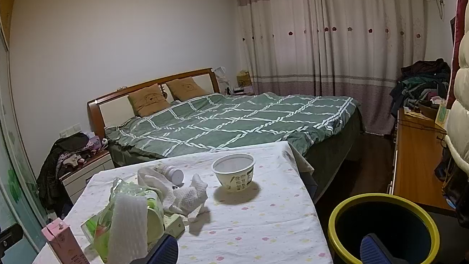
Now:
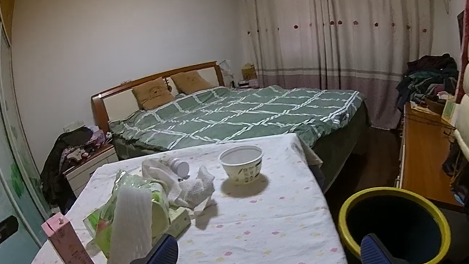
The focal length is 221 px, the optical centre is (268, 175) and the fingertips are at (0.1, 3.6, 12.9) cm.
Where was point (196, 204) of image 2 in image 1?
[189, 211]
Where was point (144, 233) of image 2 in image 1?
[140, 238]
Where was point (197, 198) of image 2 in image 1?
[190, 206]
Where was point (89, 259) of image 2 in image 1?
[88, 263]
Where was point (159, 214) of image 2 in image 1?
[154, 220]
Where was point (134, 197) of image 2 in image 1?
[131, 205]
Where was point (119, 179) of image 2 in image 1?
[116, 187]
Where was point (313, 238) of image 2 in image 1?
[302, 244]
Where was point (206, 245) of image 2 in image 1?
[199, 250]
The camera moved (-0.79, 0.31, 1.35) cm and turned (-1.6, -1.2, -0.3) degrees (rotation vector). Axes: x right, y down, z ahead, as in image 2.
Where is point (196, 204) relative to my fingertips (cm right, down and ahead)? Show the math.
In image 1: (189, 211)
Lens distortion: small
Without the rotation = (189, 211) rotated by (1.6, 1.2, 0.3) degrees = (194, 204)
Parallax in x = 194 - 196 = -2 px, too small to triangulate
Depth ≈ 35.0 cm
Right of the camera ≈ -12.1 cm
Down from the camera ≈ 4.9 cm
Offset = (right, down, depth) - fingertips = (-12.1, 4.9, 35.0) - (0.1, 3.6, 12.9) = (-12.2, 1.3, 22.1) cm
Between the fingers? no
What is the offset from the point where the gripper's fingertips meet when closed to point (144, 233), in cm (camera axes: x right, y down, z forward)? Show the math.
In image 1: (140, 238)
Lens distortion: too large to triangulate
Depth ≈ 19.7 cm
Right of the camera ≈ -12.9 cm
Down from the camera ≈ 6.0 cm
Offset = (right, down, depth) - fingertips = (-12.9, 6.0, 19.7) - (0.1, 3.6, 12.9) = (-13.0, 2.4, 6.8) cm
Between the fingers? no
